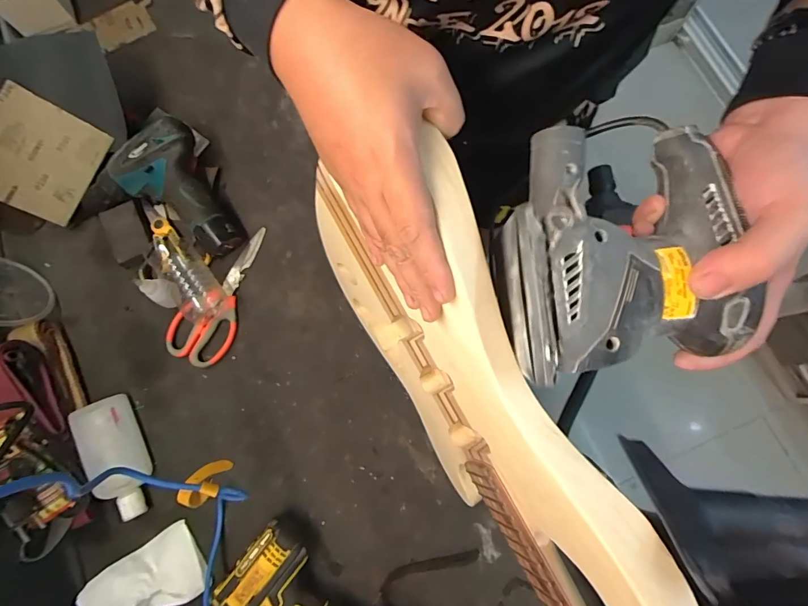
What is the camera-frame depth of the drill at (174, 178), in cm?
54.8
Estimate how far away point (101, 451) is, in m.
0.47
